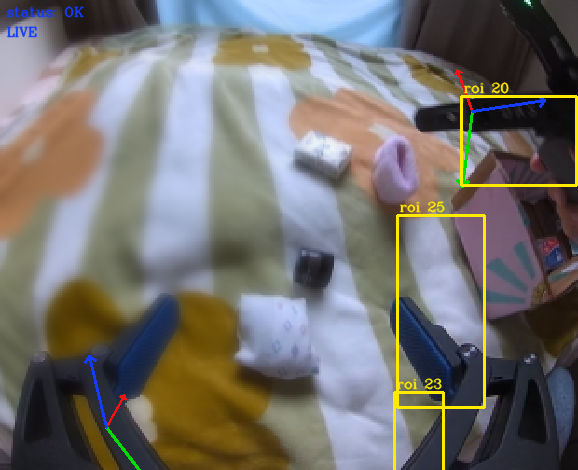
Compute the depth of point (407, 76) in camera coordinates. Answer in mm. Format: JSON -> {"estimate_mm": 566}
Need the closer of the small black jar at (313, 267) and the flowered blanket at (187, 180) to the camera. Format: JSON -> {"estimate": "small black jar"}
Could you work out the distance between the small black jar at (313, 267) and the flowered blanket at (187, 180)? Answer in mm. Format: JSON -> {"estimate_mm": 167}
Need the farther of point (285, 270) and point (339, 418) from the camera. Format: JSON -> {"estimate": "point (285, 270)"}
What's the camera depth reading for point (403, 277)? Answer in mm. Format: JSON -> {"estimate_mm": 252}
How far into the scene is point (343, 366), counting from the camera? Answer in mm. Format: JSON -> {"estimate_mm": 195}
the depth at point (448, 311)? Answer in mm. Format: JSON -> {"estimate_mm": 224}
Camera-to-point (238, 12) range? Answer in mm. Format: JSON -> {"estimate_mm": 719}
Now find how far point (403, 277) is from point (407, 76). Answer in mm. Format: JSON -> {"estimate_mm": 631}
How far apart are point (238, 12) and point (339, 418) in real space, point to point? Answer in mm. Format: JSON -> {"estimate_mm": 1222}
